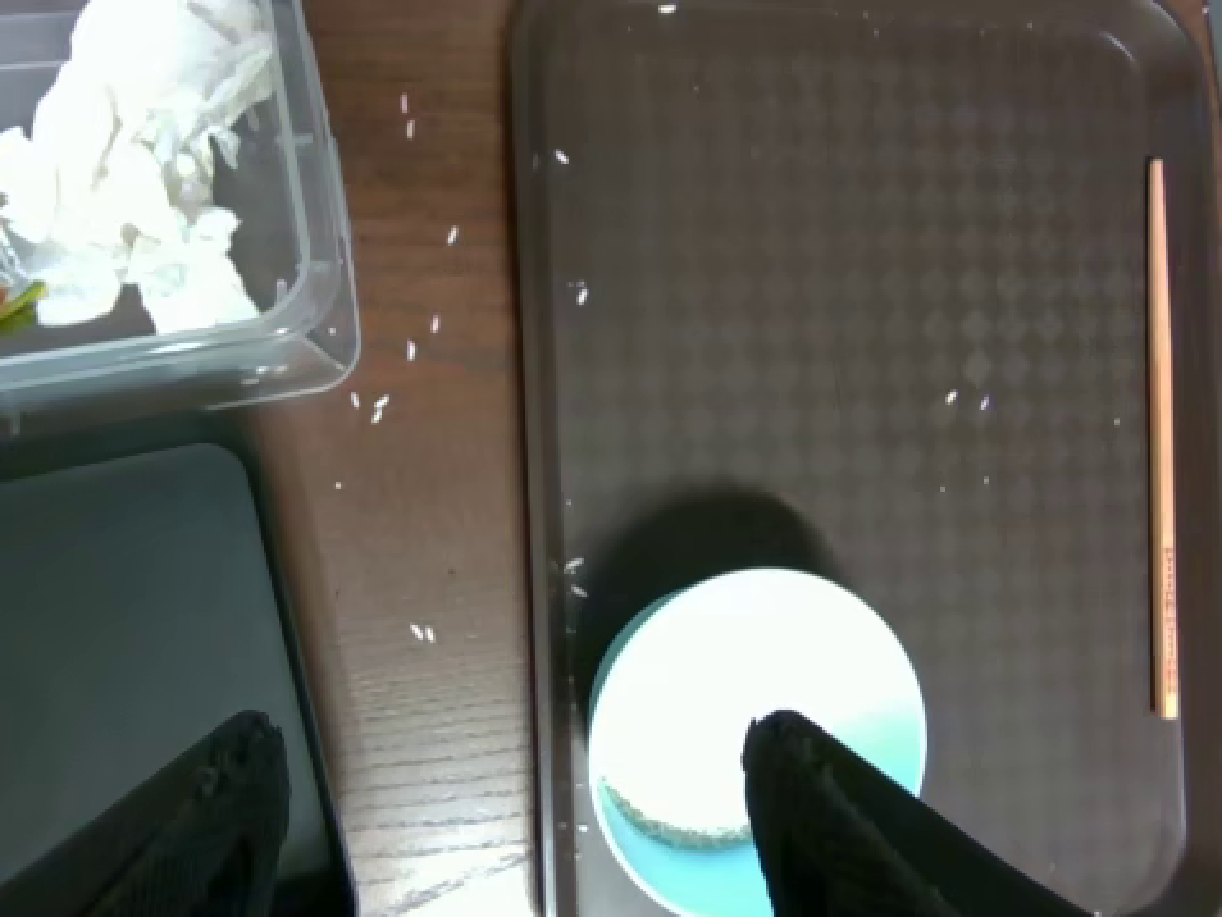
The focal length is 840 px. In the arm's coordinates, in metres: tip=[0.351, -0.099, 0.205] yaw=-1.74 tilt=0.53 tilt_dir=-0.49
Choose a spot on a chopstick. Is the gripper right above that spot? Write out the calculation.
Chopstick: at (1161, 400)
Where the gripper would land: (400, 580)
Error right in the picture ~ 0.325 m
Error up in the picture ~ 0.077 m
Picture right, in the arm's axes = (cos(yaw), sin(yaw)) = (cos(-1.74), sin(-1.74)) = (-0.168, -0.986)
Picture up, in the arm's axes = (-sin(yaw), cos(yaw)) = (0.986, -0.168)
Move = error right * picture right + error up * picture up = 0.325 * (-0.168, -0.986) + 0.077 * (0.986, -0.168) = (0.021, -0.333) m
Target = tip + move = (0.351, -0.099) + (0.021, -0.333) = (0.372, -0.432) m
Length of the move = sqrt(0.021**2 + (-0.333)**2) = 0.334 m
Lined up (within 0.02 m)? 0.334 >= 0.02, so no
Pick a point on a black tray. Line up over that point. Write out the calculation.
Black tray: at (831, 183)
Where the gripper would land: (400, 580)
Error right in the picture ~ 0.168 m
Error up in the picture ~ 0.159 m
Picture right, in the arm's axes = (cos(yaw), sin(yaw)) = (cos(-1.74), sin(-1.74)) = (-0.168, -0.986)
Picture up, in the arm's axes = (-sin(yaw), cos(yaw)) = (0.986, -0.168)
Move = error right * picture right + error up * picture up = 0.168 * (-0.168, -0.986) + 0.159 * (0.986, -0.168) = (0.129, -0.192) m
Target = tip + move = (0.351, -0.099) + (0.129, -0.192) = (0.480, -0.291) m
Length of the move = sqrt(0.129**2 + (-0.192)**2) = 0.231 m
Lined up before moving (within 0.02 m)? 0.231 >= 0.02, so no
